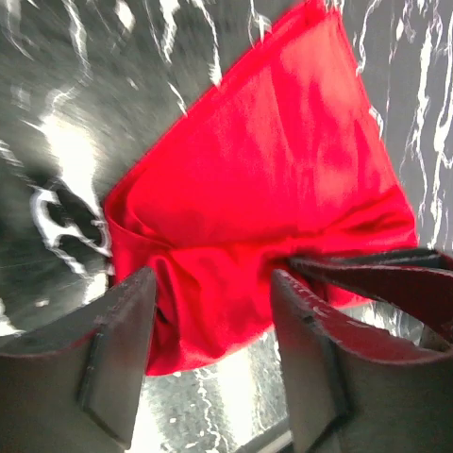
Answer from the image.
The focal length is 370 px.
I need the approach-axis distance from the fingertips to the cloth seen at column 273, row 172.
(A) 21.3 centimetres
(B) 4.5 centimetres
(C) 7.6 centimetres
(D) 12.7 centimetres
(C) 7.6 centimetres
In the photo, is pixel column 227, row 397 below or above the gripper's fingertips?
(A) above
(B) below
(B) below
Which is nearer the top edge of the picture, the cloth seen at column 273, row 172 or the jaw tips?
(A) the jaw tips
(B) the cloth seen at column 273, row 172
(B) the cloth seen at column 273, row 172
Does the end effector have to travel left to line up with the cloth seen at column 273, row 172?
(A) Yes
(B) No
(B) No
